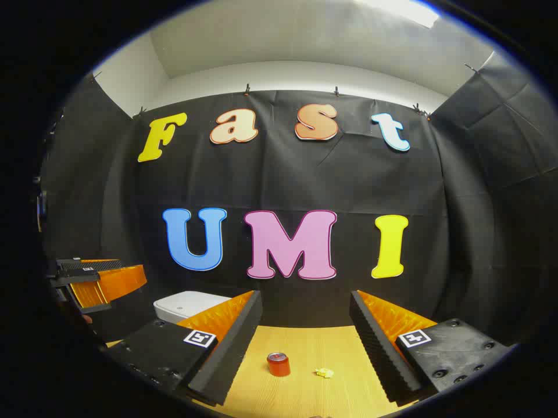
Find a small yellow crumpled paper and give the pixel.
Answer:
(325, 372)

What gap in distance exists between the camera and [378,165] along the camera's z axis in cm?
70.3

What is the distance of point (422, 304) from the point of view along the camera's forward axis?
55.8 centimetres

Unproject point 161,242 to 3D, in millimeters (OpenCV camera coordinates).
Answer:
(-541, 165, 711)

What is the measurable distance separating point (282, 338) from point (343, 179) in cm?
78.6

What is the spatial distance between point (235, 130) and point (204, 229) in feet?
1.763

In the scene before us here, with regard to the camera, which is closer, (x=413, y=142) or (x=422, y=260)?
(x=422, y=260)

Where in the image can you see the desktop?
(304, 395)

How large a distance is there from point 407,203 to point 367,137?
393mm

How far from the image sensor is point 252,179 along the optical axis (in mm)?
735

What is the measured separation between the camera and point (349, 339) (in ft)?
1.739

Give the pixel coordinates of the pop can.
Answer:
[278,363]

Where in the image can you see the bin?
(187, 305)

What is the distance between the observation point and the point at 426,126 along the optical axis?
0.776m

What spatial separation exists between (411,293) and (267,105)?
4.111 ft

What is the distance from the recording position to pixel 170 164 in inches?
29.38

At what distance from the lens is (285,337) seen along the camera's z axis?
592 millimetres

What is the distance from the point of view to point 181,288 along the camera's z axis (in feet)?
2.305

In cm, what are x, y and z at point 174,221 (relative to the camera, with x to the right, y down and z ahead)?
(-46.3, 5.8, 72.2)

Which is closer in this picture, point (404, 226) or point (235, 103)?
point (404, 226)
